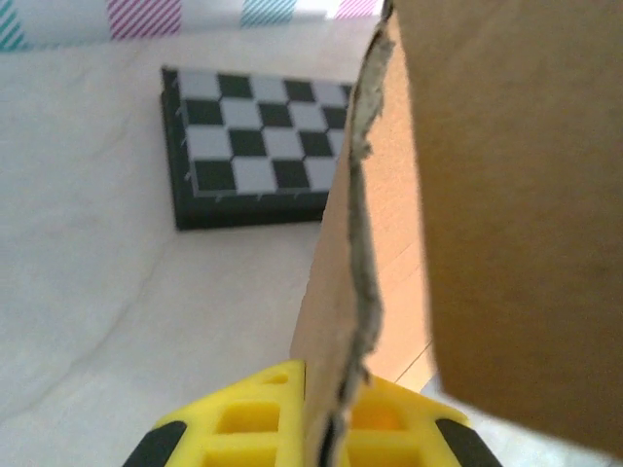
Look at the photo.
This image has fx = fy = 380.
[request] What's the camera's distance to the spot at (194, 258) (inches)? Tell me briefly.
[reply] That's 14.6 inches.
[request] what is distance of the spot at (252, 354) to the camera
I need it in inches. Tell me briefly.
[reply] Somewhere near 13.7 inches.
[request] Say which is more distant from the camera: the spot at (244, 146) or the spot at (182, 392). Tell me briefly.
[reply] The more distant is the spot at (244, 146).
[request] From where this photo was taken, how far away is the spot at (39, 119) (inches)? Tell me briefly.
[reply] 14.9 inches from the camera.
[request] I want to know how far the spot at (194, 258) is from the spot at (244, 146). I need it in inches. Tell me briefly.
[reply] It's about 5.0 inches.
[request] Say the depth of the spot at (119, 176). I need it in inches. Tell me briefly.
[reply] That's 15.0 inches.
